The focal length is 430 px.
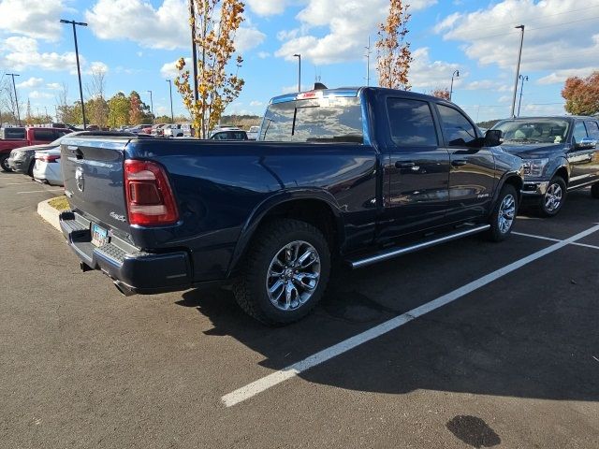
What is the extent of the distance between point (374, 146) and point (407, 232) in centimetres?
110

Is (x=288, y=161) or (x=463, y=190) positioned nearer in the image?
(x=288, y=161)

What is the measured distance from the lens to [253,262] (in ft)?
11.0

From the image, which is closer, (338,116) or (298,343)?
(298,343)

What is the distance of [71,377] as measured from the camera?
2.99 metres

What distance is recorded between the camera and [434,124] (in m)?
5.00

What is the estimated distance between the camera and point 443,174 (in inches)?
196

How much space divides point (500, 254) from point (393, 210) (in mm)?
2320

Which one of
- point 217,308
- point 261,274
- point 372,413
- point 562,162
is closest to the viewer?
point 372,413

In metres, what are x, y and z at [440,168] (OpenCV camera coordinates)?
(1.60, -0.63, 4.91)

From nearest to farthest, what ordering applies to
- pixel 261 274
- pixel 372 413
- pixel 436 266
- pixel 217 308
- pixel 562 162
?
pixel 372 413 → pixel 261 274 → pixel 217 308 → pixel 436 266 → pixel 562 162

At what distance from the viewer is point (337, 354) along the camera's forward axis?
3293 millimetres

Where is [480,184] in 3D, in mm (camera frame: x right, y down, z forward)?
(2381, -523, 5699)

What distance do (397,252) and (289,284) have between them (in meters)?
1.35

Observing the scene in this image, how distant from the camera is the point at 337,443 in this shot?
2.38 meters

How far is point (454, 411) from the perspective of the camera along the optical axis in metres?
2.65

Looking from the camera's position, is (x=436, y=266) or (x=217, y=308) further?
(x=436, y=266)

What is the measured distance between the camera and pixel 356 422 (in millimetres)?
2551

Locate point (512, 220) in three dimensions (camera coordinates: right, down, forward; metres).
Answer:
(3.25, -0.06, 6.62)

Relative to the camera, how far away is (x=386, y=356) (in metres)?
3.25

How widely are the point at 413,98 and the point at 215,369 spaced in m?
3.46

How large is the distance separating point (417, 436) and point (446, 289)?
2.38m

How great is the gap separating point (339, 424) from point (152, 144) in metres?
2.09
